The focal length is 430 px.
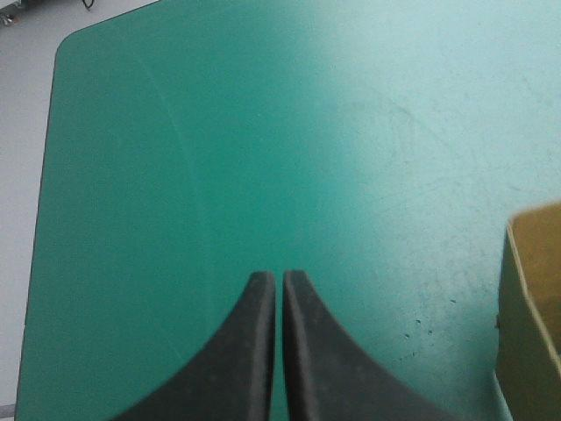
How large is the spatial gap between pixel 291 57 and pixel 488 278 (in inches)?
10.99

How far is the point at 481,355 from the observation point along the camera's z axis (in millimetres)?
303

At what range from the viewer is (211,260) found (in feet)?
1.284

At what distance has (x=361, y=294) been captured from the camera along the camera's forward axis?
1.122 ft

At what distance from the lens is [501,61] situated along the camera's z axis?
0.379 meters

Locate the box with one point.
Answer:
(534, 306)

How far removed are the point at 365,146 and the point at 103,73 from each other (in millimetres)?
335

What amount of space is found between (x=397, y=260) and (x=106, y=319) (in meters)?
0.266

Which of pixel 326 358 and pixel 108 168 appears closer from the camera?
pixel 326 358

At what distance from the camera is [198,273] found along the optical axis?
39.1 centimetres

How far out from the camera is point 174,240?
411 millimetres

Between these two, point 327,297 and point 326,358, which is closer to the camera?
point 326,358

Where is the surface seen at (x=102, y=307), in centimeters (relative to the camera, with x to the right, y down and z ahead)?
(-16.3, 11.1, 40.7)

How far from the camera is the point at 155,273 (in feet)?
1.325

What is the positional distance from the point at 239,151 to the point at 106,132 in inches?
6.63

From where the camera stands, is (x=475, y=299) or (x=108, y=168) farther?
(x=108, y=168)

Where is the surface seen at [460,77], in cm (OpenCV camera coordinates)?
(16.2, -9.8, 38.6)

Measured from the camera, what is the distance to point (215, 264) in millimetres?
389
